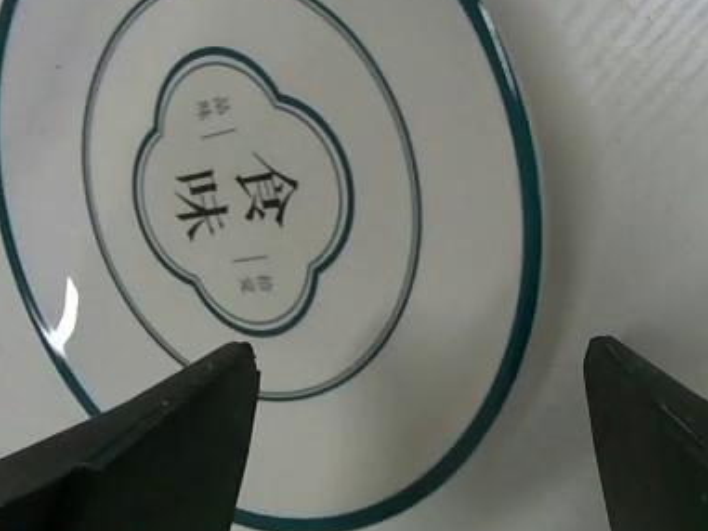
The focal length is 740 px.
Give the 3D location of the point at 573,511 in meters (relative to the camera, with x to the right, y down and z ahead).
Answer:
(0.057, 0.064, 0.184)

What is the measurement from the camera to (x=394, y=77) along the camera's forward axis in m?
0.182

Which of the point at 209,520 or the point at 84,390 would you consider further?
the point at 84,390

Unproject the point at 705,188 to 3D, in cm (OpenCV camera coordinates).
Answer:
(7.5, -1.7, 14.9)

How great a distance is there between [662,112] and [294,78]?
0.096 m

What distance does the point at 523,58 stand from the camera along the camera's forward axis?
164 mm

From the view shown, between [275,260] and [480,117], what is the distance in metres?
0.076

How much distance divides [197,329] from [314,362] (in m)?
0.044

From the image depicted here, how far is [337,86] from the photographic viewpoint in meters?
0.192

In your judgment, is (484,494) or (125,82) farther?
(125,82)

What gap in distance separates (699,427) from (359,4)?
0.134 m

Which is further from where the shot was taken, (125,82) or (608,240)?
(125,82)

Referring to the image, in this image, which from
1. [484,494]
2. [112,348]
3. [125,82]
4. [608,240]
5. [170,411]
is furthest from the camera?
[112,348]

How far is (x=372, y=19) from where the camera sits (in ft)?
0.598

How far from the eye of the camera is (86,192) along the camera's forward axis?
0.825 ft

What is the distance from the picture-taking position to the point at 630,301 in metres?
0.164

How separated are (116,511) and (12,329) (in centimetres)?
22.3

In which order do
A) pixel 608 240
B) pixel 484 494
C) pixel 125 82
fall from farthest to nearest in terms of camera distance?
1. pixel 125 82
2. pixel 484 494
3. pixel 608 240

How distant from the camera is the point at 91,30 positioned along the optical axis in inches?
9.20

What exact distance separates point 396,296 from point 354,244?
0.72 inches

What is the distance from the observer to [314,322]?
21.3cm

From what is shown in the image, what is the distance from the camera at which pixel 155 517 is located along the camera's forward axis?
0.102 m

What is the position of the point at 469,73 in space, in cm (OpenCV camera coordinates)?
(2.7, -4.6, 17.2)
